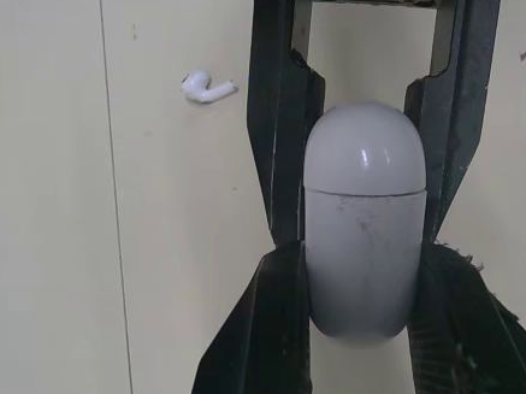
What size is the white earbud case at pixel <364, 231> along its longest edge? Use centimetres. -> 4.1 centimetres
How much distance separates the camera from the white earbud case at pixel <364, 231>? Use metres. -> 0.076 metres
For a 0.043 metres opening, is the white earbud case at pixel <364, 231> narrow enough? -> yes
